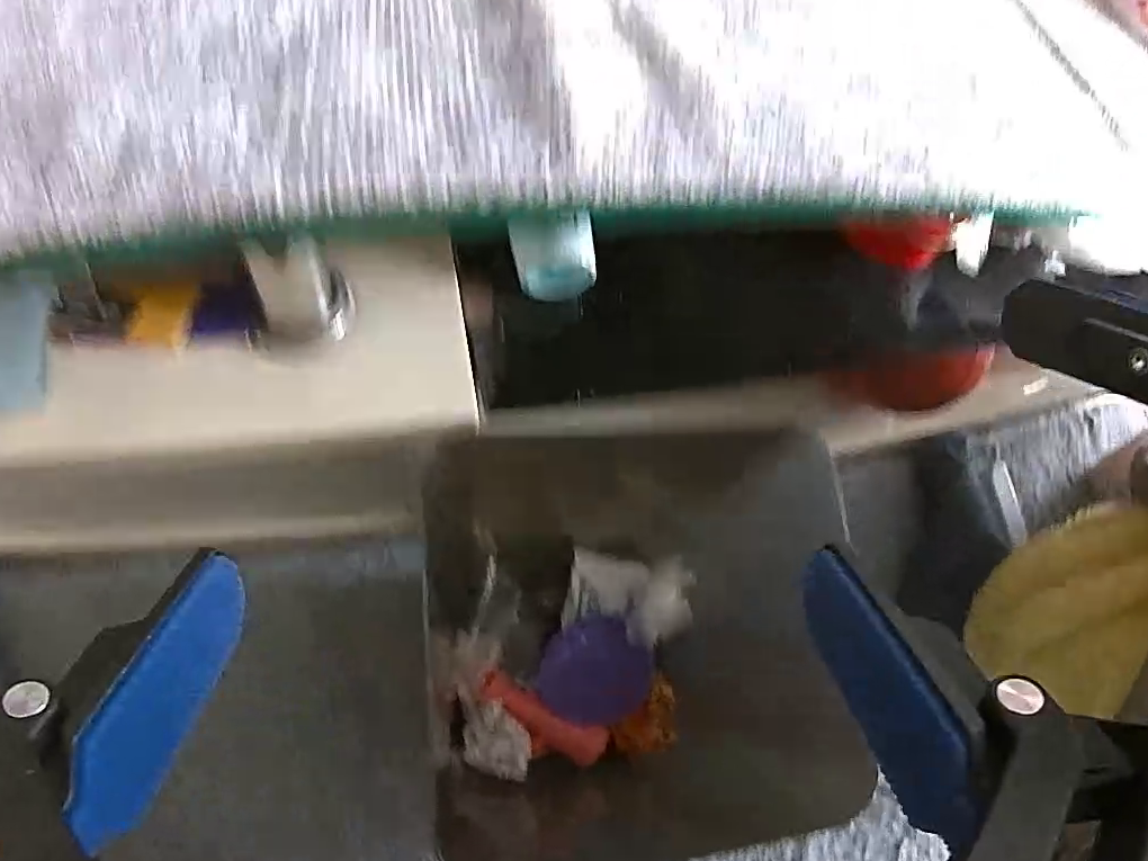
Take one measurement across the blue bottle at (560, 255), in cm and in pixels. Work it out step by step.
True span ≈ 4.0 cm
Edges: (513, 261), (595, 251)
Span in the image = √((595 - 513)² + (261 - 251)²) = 83 px
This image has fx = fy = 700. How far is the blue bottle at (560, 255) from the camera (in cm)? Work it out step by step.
Depth = focal length · true span / span in the image = 700 · 4.0 / 83 = 33.7 cm
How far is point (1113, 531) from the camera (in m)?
0.342
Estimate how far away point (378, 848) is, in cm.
38.0
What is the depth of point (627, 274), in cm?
36.4
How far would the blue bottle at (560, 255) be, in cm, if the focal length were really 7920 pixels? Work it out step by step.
Depth = focal length · true span / span in the image = 7920 · 4.0 / 83 = 381.7 cm
